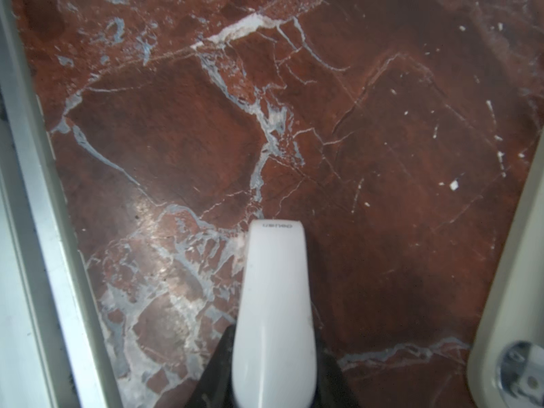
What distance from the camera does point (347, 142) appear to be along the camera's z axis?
12.3 centimetres

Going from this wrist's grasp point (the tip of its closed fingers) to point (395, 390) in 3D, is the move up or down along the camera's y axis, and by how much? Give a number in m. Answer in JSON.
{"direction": "down", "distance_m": 0.024}

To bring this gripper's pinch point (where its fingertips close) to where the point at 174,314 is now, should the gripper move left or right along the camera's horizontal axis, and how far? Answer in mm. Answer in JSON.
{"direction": "left", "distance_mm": 40}

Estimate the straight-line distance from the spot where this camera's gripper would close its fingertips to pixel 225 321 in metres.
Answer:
0.019

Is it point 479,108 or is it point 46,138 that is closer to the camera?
point 46,138

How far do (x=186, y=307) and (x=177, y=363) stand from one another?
2.1 centimetres

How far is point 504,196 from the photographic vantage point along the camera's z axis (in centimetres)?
12.3

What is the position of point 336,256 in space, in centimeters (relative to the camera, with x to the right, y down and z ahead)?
(3.1, 2.3, 11.0)

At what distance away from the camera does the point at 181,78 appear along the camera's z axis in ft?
0.406

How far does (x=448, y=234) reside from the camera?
11.6 centimetres

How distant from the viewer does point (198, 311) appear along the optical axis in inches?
3.95

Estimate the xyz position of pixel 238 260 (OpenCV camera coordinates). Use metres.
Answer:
(-0.016, 0.025, 0.106)

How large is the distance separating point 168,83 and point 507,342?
0.197 metres

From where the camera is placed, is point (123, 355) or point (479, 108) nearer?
point (123, 355)

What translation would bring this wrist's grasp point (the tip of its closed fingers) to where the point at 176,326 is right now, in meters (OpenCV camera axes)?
(-0.039, -0.001, 0.005)

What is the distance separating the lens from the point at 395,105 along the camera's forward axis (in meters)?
0.130

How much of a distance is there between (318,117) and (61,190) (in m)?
0.131

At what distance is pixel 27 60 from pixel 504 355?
0.264 metres

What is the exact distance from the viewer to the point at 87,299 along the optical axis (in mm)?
98

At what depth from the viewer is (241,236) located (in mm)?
108

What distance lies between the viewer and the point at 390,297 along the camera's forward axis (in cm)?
10.8

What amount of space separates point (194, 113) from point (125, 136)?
1.40 inches

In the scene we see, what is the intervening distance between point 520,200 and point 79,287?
0.219 m

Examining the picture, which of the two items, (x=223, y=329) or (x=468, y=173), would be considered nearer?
(x=223, y=329)

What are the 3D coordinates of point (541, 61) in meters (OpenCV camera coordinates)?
(0.165, -0.082, 0.143)
